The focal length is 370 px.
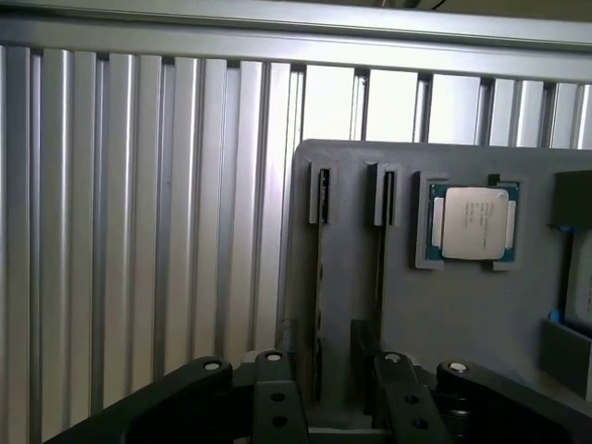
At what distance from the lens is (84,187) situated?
228 mm

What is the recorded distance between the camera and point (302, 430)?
72 mm

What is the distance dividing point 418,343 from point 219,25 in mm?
237

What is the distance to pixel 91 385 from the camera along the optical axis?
0.24 m

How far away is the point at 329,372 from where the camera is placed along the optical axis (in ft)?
0.75

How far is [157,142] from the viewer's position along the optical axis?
228 mm

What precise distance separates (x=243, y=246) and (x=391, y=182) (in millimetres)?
99

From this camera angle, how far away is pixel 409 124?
229 mm

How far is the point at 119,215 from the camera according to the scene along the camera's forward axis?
0.23m

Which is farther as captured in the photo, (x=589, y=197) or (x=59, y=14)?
(x=59, y=14)

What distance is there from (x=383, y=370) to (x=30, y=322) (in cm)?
23.8

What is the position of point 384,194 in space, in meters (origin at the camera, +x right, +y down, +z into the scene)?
(0.050, -0.018, 0.206)

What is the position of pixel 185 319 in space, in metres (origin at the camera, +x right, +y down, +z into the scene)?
(-0.071, 0.060, 0.234)

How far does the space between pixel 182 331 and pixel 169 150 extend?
0.12 metres

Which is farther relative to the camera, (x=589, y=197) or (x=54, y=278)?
(x=54, y=278)

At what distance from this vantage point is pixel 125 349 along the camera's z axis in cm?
23.4
